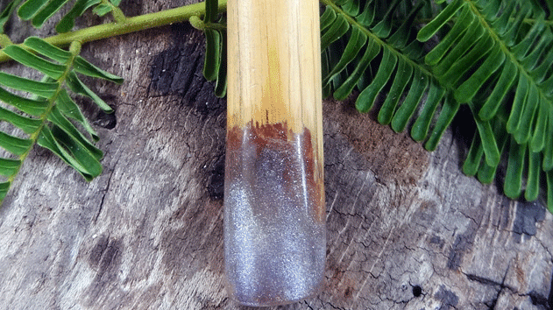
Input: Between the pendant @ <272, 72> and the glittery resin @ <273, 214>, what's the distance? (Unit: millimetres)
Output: ~16 millimetres
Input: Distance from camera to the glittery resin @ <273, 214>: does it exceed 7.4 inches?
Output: nope
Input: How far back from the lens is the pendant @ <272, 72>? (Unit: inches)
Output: Close to 3.8 inches.
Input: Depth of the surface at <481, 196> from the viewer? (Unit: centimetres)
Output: Roughly 11.5 centimetres.
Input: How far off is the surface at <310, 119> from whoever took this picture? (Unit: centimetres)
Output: 9.7 centimetres.
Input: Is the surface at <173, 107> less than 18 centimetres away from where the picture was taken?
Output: yep
